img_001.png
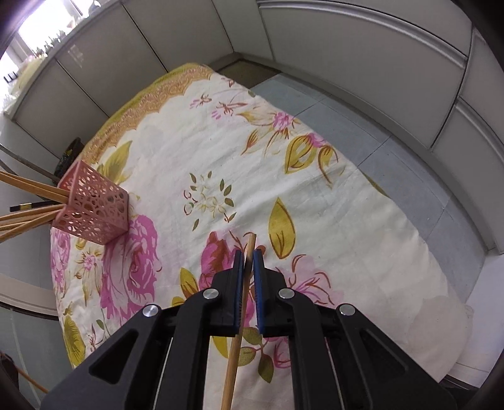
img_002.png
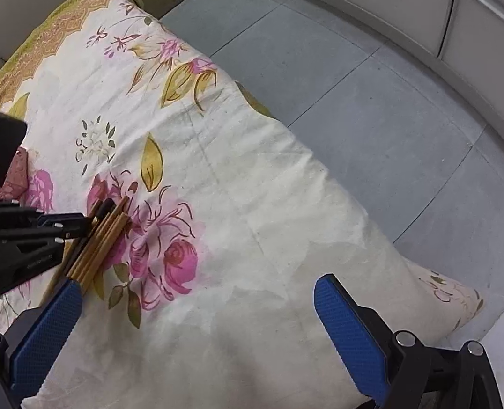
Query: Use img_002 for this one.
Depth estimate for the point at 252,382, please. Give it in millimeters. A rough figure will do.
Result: 170 mm
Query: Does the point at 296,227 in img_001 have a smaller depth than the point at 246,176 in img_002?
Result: yes
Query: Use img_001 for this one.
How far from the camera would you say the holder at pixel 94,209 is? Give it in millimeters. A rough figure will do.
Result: 179 mm
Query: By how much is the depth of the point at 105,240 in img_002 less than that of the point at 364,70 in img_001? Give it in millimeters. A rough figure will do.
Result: 155 mm
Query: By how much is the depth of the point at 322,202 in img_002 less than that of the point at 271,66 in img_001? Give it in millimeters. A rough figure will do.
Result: 607 mm
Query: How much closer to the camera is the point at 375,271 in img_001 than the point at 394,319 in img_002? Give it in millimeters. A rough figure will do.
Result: 31 mm
